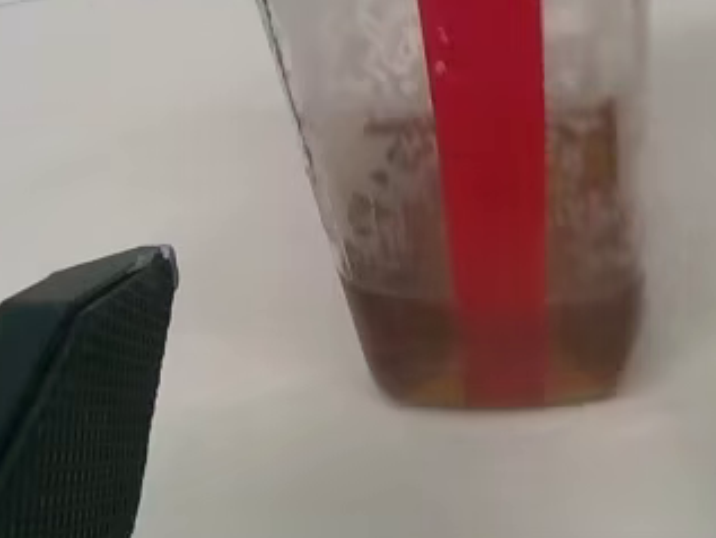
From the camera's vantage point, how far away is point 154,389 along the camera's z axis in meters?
0.099

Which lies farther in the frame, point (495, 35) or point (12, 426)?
point (495, 35)

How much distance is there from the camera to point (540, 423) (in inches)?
5.31

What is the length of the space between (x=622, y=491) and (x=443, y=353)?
0.102 feet

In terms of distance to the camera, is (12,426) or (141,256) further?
(141,256)

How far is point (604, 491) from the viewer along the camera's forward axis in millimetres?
124

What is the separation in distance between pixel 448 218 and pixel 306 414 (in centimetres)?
4.6

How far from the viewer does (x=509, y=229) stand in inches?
4.45

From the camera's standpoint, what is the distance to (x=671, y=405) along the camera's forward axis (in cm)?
13.1

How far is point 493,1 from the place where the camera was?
91 mm

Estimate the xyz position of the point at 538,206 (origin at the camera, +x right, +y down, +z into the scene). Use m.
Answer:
(0.023, -0.008, 0.112)

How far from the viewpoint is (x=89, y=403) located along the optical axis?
0.079 metres

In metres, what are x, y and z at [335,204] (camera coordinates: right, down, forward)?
(-0.003, -0.008, 0.111)

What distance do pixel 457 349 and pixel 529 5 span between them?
5.4 centimetres

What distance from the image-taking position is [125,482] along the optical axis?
0.088m

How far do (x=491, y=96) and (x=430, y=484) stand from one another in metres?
0.060

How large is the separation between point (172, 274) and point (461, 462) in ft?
0.175

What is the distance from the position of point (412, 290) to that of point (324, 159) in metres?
0.023

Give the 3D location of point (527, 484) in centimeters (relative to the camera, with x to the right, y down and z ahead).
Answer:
(2.4, 3.0, 12.8)

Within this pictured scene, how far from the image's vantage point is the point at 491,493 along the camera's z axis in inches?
5.05
